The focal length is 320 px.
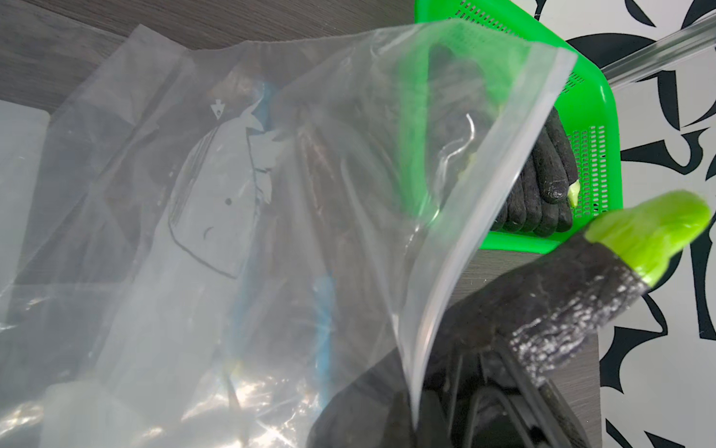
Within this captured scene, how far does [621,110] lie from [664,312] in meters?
0.371

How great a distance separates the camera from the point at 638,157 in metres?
0.543

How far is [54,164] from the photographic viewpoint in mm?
258

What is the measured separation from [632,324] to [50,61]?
2.660ft

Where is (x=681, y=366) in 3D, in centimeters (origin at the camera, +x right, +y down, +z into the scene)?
(53.3, 22.1, 45.4)

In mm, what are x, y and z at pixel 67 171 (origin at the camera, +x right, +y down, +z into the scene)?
(-198, -34, 260)

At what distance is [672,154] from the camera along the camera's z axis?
497 millimetres

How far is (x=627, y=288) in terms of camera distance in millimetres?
82

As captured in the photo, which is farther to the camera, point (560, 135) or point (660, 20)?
point (660, 20)

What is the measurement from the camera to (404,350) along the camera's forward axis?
0.093m

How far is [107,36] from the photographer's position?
0.280 meters

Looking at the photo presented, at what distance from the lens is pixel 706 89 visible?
0.463 m

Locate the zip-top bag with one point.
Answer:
(236, 212)

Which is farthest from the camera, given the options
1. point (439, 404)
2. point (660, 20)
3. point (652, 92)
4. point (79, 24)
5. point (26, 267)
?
point (652, 92)

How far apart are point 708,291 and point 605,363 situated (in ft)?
0.682

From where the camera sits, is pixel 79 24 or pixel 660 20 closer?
pixel 79 24

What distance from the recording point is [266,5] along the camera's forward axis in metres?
0.337

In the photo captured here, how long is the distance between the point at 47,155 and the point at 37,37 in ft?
0.254
